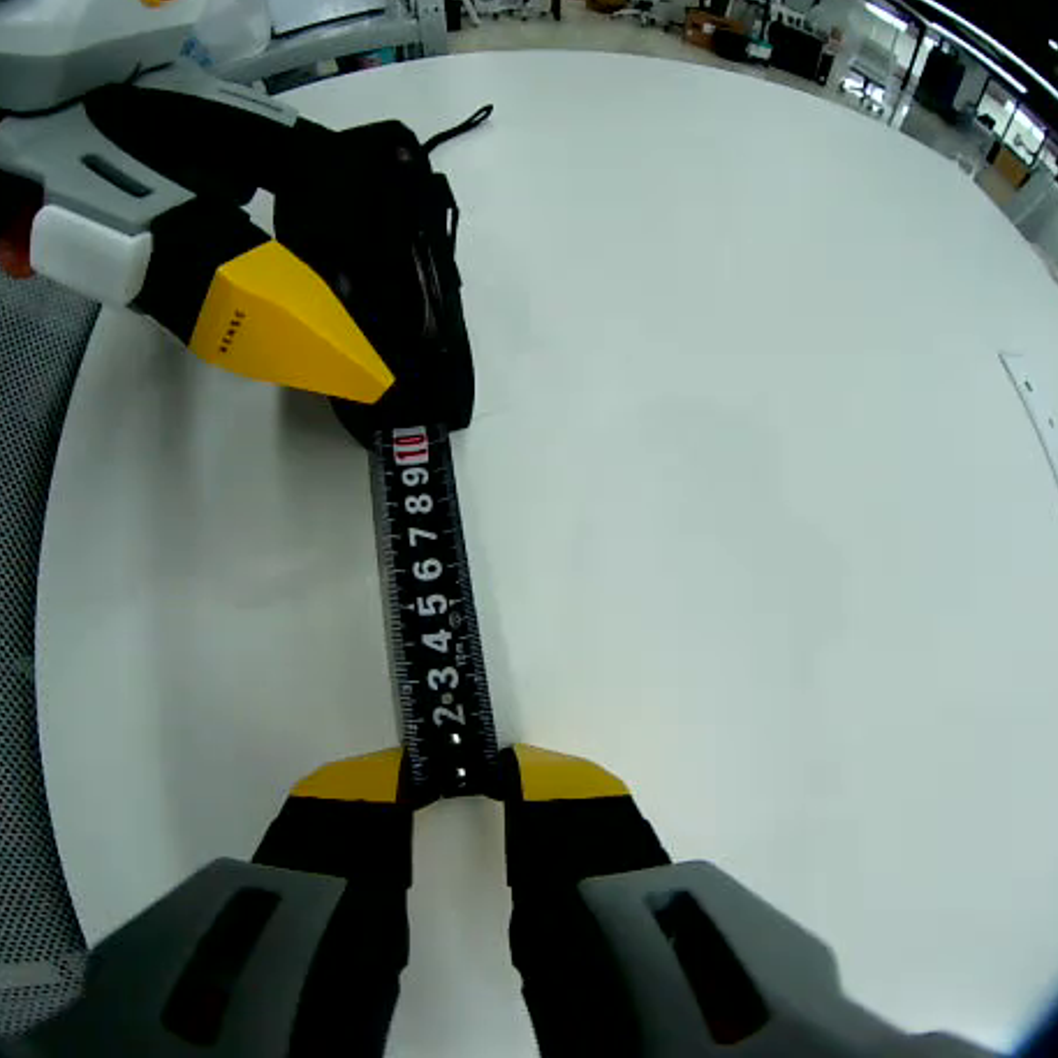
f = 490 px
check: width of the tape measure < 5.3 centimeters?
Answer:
Yes
